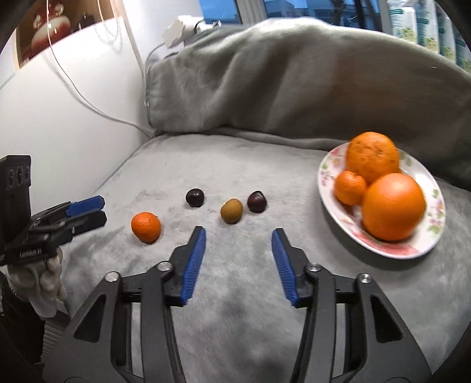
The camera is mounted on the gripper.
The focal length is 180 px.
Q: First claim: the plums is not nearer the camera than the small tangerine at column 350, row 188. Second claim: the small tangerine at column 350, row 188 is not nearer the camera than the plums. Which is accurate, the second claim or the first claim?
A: the first claim
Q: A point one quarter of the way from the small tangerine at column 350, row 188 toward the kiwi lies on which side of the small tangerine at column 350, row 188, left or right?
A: left
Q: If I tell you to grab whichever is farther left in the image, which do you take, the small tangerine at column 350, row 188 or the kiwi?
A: the kiwi
